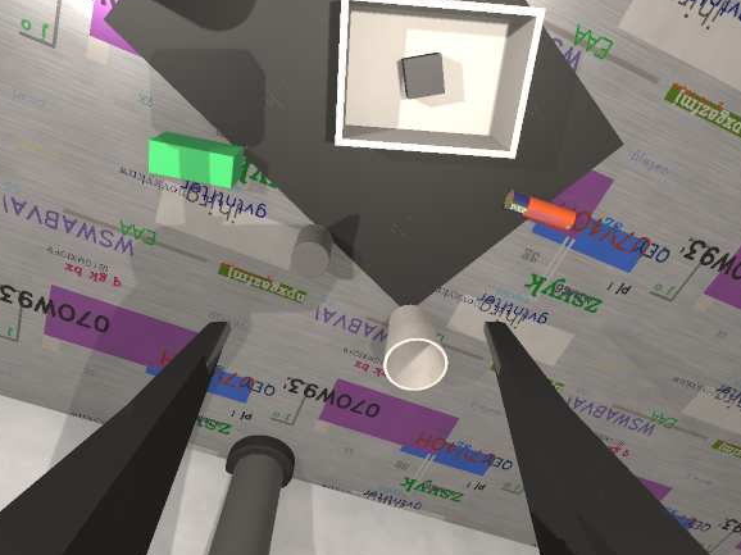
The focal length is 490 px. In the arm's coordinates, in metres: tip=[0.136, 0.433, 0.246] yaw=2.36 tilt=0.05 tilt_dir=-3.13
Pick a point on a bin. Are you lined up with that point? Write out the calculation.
Bin: pixel (471, 66)
Spot straight below the gripper: (362, 140)
Offset right in the image ~ 0.101 m
Offset up in the image ~ 0.066 m
Image right, in the arm's axes = (cos(yaw), sin(yaw)) = (cos(2.36), sin(2.36)) = (-0.710, 0.704)
Image up, in the arm's axes = (-sin(yaw), cos(yaw)) = (-0.704, -0.710)
Move = offset right * image right + offset up * image up = 0.101 * (-0.710, 0.704) + 0.066 * (-0.704, -0.710) = (-0.118, 0.024) m
Target = tip + move = (0.136, 0.433) + (-0.118, 0.024) = (0.018, 0.457) m
Length of the move = sqrt((-0.118)**2 + 0.024**2) = 0.120 m
Lined up (within 0.02 m)? 0.120 >= 0.02, so no
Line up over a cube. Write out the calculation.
Cube: pixel (423, 76)
Spot straight below the gripper: (362, 140)
Offset right in the image ~ 0.054 m
Offset up in the image ~ 0.061 m
Image right, in the arm's axes = (cos(yaw), sin(yaw)) = (cos(2.36), sin(2.36)) = (-0.710, 0.704)
Image up, in the arm's axes = (-sin(yaw), cos(yaw)) = (-0.704, -0.710)
Move = offset right * image right + offset up * image up = 0.054 * (-0.710, 0.704) + 0.061 * (-0.704, -0.710) = (-0.081, -0.005) m
Target = tip + move = (0.136, 0.433) + (-0.081, -0.005) = (0.055, 0.428) m
Length of the move = sqrt((-0.081)**2 + (-0.005)**2) = 0.081 m
Lined up to begin with (within 0.02 m)? 0.081 >= 0.02, so no
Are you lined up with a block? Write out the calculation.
Block: pixel (195, 159)
Spot straight below the gripper: (362, 140)
Offset right in the image ~ -0.152 m
Offset up in the image ~ -0.006 m
Image right, in the arm's axes = (cos(yaw), sin(yaw)) = (cos(2.36), sin(2.36)) = (-0.710, 0.704)
Image up, in the arm's axes = (-sin(yaw), cos(yaw)) = (-0.704, -0.710)
Move = offset right * image right + offset up * image up = -0.152 * (-0.710, 0.704) + (-0.006) * (-0.704, -0.710) = (0.112, -0.103) m
Target = tip + move = (0.136, 0.433) + (0.112, -0.103) = (0.248, 0.330) m
Length of the move = sqrt(0.112**2 + (-0.103)**2) = 0.152 m
Lined up (within 0.02 m)? 0.152 >= 0.02, so no
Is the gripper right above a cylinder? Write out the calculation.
Cylinder: pixel (312, 250)
Spot straight below the gripper: (362, 140)
Offset right in the image ~ -0.051 m
Offset up in the image ~ -0.095 m
Image right, in the arm's axes = (cos(yaw), sin(yaw)) = (cos(2.36), sin(2.36)) = (-0.710, 0.704)
Image up, in the arm's axes = (-sin(yaw), cos(yaw)) = (-0.704, -0.710)
Move = offset right * image right + offset up * image up = -0.051 * (-0.710, 0.704) + (-0.095) * (-0.704, -0.710) = (0.103, 0.032) m
Target = tip + move = (0.136, 0.433) + (0.103, 0.032) = (0.239, 0.465) m
Length of the move = sqrt(0.103**2 + 0.032**2) = 0.108 m
Lined up (within 0.02 m)? 0.108 >= 0.02, so no
